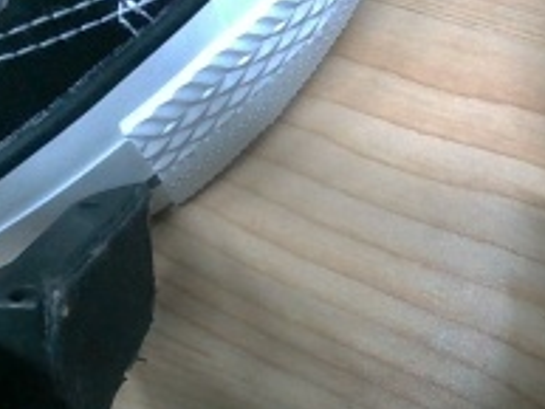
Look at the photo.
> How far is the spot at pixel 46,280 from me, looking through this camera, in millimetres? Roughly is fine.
65mm
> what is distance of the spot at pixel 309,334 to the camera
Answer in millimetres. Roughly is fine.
103mm
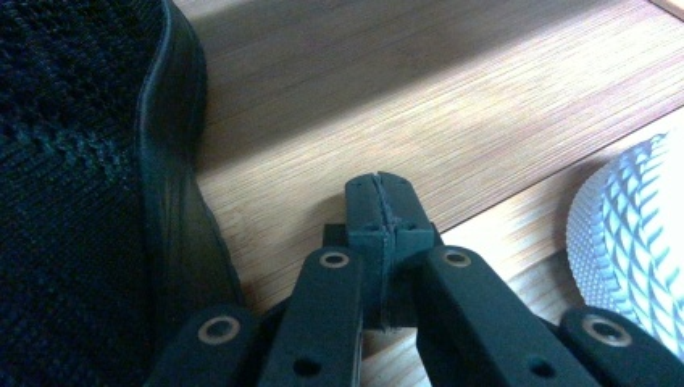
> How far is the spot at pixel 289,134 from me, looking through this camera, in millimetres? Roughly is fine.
137mm
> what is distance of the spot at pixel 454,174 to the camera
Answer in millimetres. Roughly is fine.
122mm
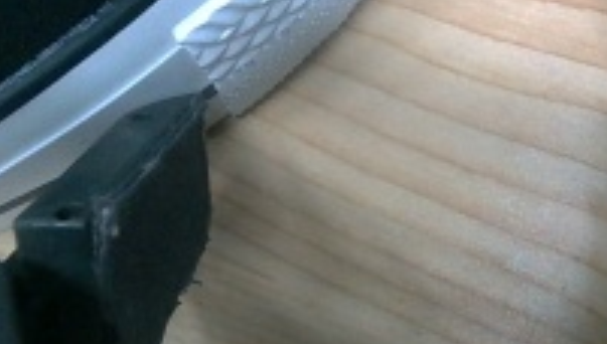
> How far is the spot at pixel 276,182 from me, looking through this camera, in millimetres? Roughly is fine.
110mm
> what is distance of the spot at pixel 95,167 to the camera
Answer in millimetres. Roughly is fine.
72mm
